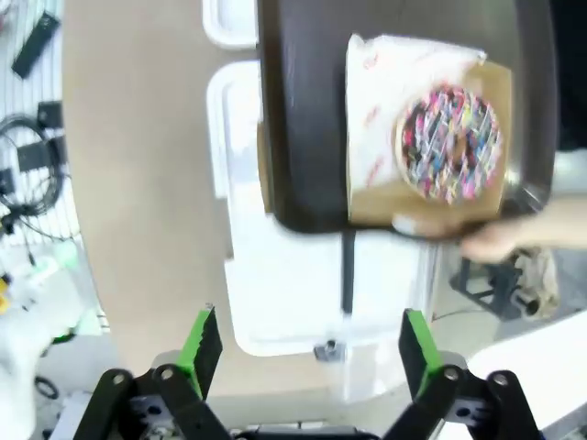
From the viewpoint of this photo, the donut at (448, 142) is 230 millimetres away.
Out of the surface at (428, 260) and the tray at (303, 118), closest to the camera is the tray at (303, 118).
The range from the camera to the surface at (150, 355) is 547 millimetres.
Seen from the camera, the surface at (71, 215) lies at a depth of 598 millimetres.
